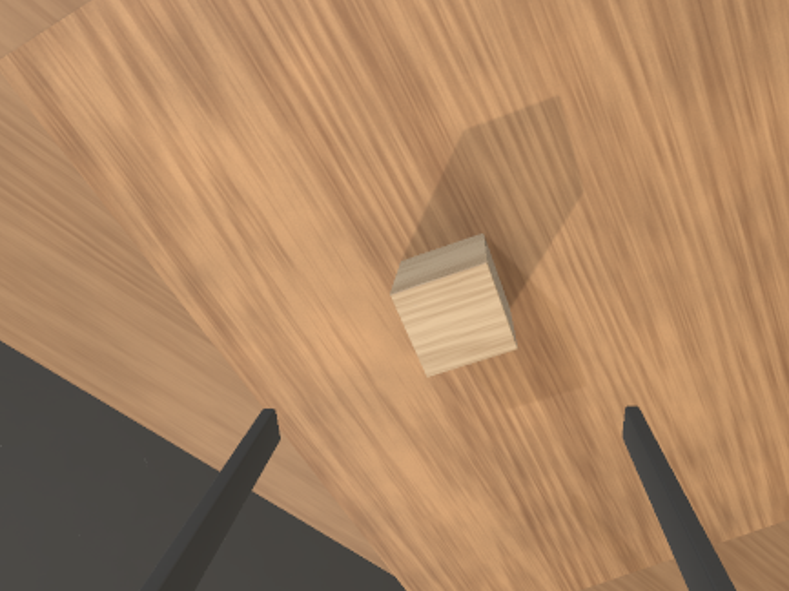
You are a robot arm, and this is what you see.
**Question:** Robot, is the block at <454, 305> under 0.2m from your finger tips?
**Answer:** yep

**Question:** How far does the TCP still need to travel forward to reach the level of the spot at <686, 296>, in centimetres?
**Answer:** roughly 12.3cm

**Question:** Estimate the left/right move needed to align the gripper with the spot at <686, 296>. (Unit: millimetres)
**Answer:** 116mm right

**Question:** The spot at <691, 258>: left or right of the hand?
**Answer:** right

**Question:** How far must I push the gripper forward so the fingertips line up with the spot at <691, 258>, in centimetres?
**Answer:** roughly 12.3cm

